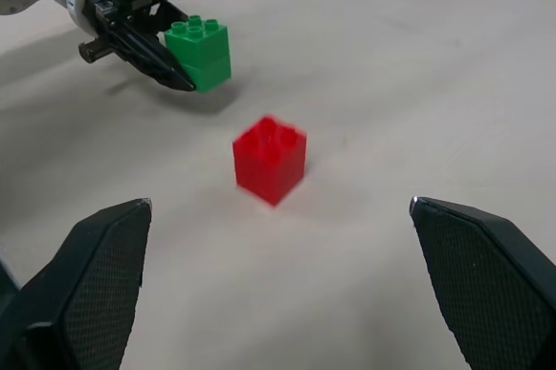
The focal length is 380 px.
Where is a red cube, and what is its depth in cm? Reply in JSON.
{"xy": [270, 152], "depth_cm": 20.2}
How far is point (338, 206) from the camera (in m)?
0.216
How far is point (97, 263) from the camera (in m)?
0.067
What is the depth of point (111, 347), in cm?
7.1
